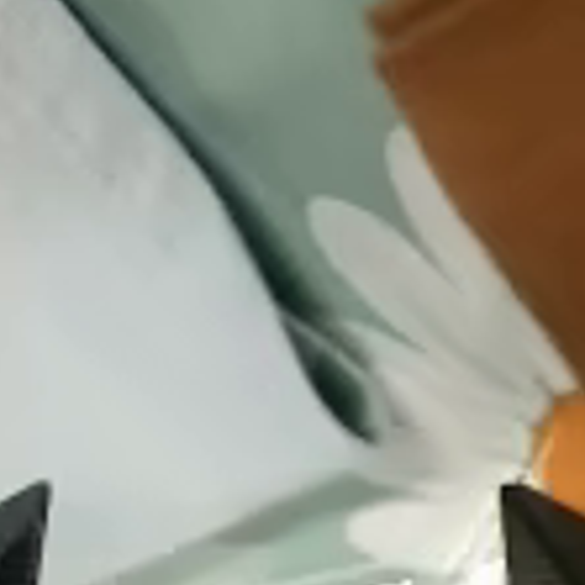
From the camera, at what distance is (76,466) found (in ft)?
0.851

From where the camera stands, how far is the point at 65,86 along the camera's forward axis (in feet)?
0.644

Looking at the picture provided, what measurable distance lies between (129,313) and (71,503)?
68 mm

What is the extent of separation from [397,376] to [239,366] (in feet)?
0.103

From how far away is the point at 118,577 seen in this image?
0.276 metres

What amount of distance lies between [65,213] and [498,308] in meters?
0.082

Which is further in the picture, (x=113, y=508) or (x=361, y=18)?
(x=113, y=508)

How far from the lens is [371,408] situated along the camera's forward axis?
0.202m

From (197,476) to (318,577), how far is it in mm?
31

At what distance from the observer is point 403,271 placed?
0.594 ft

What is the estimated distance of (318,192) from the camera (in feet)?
0.597

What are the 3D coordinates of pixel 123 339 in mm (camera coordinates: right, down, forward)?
(-32, 9, 225)

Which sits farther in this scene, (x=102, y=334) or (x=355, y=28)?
(x=102, y=334)

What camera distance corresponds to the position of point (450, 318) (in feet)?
0.592

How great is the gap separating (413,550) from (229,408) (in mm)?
41

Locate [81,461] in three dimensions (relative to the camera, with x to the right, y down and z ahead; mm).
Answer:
(-45, 36, 257)

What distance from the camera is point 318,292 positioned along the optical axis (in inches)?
7.65

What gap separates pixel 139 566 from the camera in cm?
26.9

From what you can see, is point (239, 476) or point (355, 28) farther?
point (239, 476)

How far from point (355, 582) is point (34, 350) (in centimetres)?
7.9

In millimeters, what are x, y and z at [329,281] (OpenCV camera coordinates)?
(6, -2, 192)
